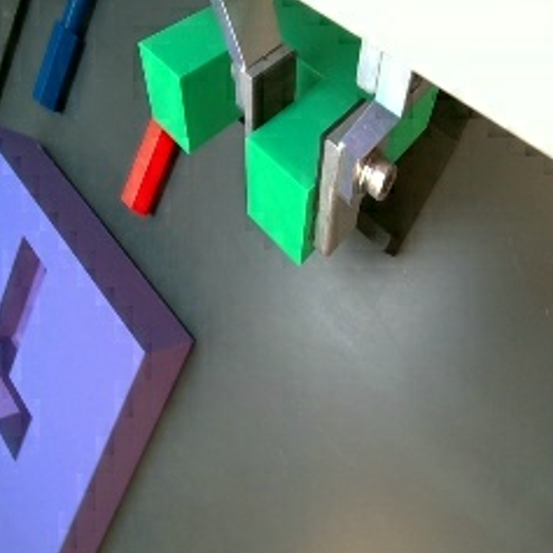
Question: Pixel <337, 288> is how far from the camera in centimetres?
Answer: 23.0 centimetres

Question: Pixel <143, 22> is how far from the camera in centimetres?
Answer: 29.6 centimetres

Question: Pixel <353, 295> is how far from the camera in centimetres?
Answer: 22.6 centimetres

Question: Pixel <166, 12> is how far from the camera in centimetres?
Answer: 28.6 centimetres

